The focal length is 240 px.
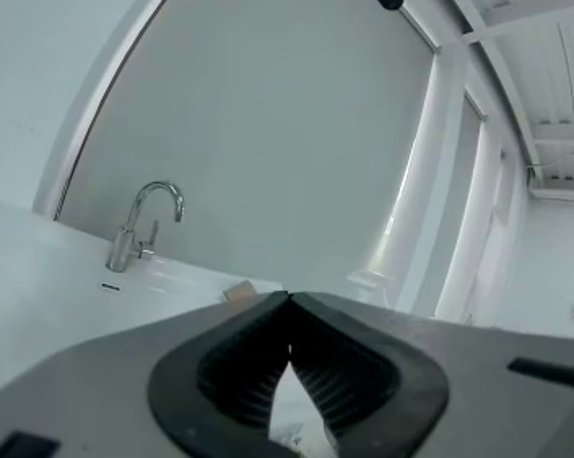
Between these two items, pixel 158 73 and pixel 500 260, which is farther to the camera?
pixel 500 260

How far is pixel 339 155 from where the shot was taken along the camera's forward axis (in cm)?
113.0

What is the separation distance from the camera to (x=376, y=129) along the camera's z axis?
1223 mm

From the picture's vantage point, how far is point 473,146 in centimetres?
194.6

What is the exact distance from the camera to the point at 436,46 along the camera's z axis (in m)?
1.348

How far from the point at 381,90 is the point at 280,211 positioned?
35.78 inches

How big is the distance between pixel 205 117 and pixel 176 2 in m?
0.467

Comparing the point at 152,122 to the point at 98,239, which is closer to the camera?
the point at 98,239

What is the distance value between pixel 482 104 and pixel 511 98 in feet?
1.085

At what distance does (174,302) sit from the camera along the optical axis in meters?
0.589

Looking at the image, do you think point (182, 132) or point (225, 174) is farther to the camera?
point (225, 174)

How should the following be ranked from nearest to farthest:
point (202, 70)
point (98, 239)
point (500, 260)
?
point (98, 239), point (202, 70), point (500, 260)

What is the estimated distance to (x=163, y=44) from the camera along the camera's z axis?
25.28 inches

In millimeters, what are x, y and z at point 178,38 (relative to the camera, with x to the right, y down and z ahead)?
(-397, -658, 657)

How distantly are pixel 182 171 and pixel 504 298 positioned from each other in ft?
13.439

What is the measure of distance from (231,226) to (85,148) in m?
0.586

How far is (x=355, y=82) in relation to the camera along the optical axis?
107.7 cm

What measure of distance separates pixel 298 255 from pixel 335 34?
3.626 feet

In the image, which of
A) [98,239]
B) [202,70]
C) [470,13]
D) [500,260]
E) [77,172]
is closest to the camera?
[98,239]

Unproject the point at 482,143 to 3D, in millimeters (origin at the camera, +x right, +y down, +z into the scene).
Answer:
(1989, -776, 1985)

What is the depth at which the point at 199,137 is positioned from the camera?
2.618 ft

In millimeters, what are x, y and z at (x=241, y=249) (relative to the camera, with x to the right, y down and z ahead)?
(-183, 84, 993)

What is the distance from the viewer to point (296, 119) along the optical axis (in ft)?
3.178
